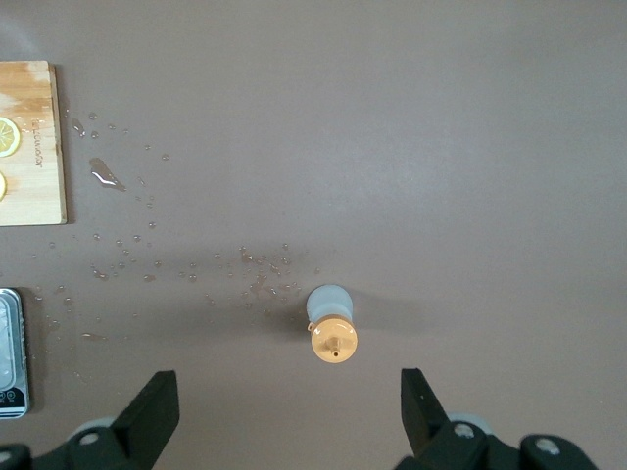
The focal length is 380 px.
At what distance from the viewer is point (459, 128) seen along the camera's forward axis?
574mm

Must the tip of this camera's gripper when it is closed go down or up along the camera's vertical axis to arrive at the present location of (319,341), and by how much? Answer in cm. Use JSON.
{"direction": "down", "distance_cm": 6.0}

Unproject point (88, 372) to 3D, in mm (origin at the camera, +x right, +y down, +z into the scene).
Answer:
(-364, 218, 601)

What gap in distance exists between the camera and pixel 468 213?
584 millimetres

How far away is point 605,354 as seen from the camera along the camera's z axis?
60.0 cm

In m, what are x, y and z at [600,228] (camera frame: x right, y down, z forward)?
(0.443, -0.012, 0.585)

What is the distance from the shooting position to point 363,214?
58.4 centimetres

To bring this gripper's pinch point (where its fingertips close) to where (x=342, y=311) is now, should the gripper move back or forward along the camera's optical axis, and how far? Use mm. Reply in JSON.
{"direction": "forward", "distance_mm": 323}

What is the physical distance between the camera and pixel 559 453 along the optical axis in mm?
92

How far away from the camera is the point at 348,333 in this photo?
435 mm

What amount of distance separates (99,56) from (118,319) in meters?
0.404

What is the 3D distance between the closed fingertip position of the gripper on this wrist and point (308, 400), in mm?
486

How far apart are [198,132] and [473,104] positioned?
1.376 feet

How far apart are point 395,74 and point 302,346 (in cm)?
44.1

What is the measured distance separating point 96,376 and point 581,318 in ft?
2.554

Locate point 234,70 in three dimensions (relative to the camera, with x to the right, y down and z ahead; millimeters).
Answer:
(-122, -249, 566)

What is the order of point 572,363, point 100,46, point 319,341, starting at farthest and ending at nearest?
point 572,363 > point 100,46 > point 319,341

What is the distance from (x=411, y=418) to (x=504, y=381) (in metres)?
0.567

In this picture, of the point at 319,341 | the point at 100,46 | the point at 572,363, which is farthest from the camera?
the point at 572,363

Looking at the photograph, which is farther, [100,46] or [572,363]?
[572,363]

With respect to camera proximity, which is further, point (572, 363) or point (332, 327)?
point (572, 363)

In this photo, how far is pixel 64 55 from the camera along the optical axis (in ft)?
1.844

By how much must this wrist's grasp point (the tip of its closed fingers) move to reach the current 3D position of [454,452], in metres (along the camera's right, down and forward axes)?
(0.046, -0.005, -0.069)

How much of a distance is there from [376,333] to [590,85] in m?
0.498

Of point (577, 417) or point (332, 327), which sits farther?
point (577, 417)

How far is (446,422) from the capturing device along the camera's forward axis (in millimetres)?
113

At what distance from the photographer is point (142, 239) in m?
0.585
